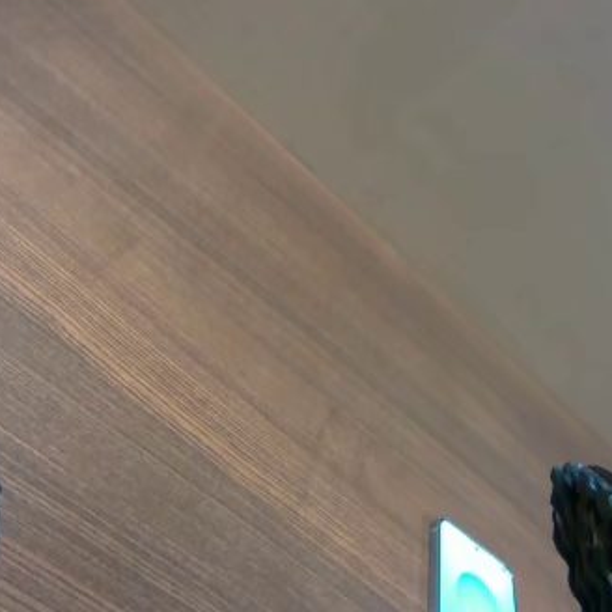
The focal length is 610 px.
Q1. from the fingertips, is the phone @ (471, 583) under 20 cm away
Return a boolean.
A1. False

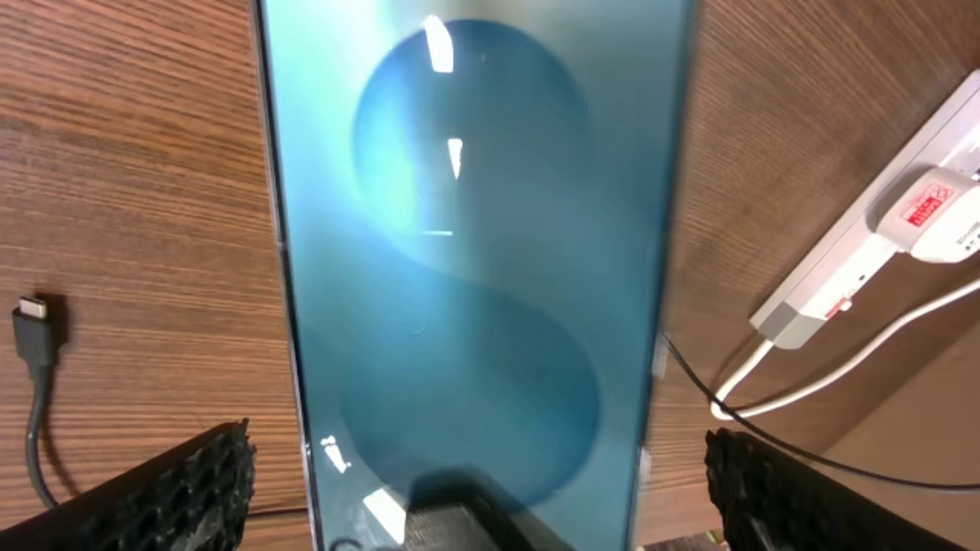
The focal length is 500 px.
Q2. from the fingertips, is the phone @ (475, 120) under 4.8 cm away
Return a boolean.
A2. False

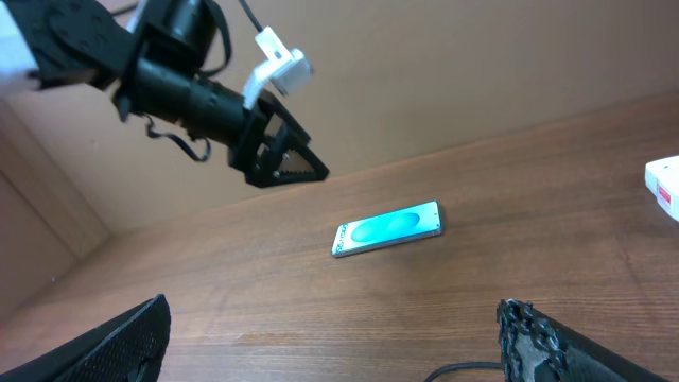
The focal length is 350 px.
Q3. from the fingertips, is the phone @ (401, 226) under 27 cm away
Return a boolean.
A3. False

